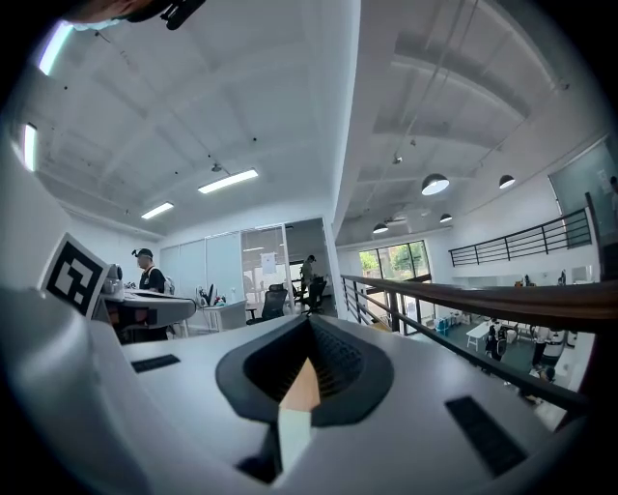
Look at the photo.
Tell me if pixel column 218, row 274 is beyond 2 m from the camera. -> Yep.
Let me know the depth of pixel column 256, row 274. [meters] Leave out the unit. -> 3.07
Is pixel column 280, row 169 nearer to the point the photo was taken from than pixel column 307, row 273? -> Yep.
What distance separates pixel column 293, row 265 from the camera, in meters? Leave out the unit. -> 6.13
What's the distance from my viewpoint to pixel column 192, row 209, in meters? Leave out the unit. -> 3.56
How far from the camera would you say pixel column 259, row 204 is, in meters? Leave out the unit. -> 3.38
